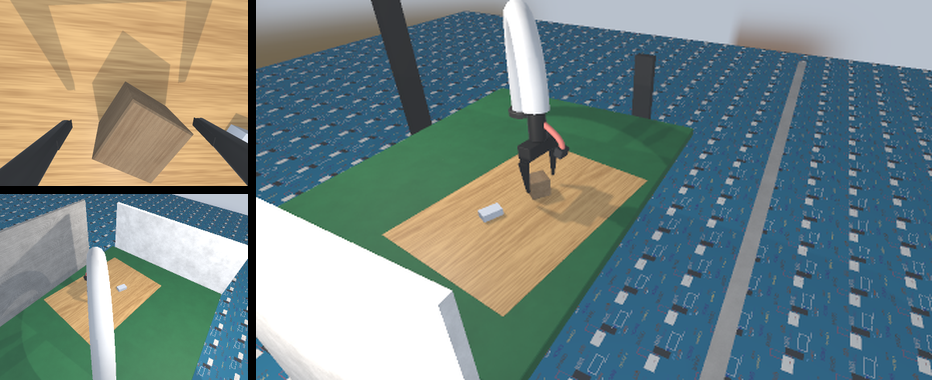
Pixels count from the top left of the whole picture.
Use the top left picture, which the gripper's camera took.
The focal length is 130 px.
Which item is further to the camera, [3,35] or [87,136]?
[87,136]

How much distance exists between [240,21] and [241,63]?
3.9cm

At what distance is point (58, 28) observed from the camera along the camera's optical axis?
4.06 inches

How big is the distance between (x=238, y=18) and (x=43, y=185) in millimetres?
265

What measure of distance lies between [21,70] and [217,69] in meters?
0.180

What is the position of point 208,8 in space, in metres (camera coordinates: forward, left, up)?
(0.108, -0.071, 0.071)

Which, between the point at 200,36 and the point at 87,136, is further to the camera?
the point at 87,136

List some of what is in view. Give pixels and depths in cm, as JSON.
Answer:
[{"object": "cube", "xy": [138, 134], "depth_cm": 8.2}]

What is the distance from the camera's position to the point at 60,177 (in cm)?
15.0

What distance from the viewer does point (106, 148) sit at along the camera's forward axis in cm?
8.3

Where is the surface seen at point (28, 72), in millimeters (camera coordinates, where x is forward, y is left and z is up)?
(111, 84, 18)

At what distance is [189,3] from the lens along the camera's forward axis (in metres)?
0.106

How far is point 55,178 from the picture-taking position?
0.491 ft

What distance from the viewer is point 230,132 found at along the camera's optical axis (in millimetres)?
145

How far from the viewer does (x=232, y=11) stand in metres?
0.111

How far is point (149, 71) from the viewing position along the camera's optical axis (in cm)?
12.0

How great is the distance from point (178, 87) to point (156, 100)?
2.5 centimetres
